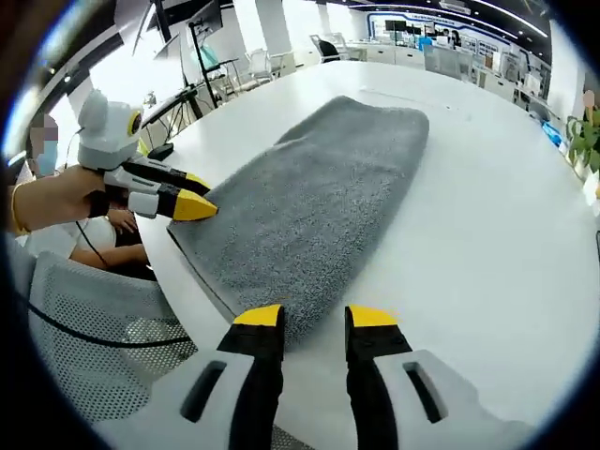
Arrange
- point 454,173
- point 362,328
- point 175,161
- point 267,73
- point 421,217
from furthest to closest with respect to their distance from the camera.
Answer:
point 267,73, point 175,161, point 454,173, point 421,217, point 362,328

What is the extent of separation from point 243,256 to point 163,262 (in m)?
0.131

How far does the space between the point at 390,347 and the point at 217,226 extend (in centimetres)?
18.4

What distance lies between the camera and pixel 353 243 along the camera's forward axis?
0.503ft

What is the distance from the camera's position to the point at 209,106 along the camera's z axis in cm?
168.8

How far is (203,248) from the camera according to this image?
0.575 ft

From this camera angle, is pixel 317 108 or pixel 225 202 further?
pixel 317 108

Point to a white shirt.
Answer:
[101,232]

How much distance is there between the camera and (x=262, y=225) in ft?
0.591

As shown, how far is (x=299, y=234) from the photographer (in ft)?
0.542

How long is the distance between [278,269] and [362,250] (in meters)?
0.068

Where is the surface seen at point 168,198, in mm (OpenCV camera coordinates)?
(-140, -22, 160)

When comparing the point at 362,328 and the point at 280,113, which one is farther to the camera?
the point at 280,113

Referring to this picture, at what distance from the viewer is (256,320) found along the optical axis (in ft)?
0.291

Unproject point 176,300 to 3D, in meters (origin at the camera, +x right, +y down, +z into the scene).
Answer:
(-0.139, 0.084, 0.161)

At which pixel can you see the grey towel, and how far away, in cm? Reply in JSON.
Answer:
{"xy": [318, 192], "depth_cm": 19.1}

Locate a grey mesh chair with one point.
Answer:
(97, 349)

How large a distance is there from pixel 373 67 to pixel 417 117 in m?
0.694

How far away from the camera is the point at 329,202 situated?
18.1 cm

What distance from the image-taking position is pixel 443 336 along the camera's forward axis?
103 mm
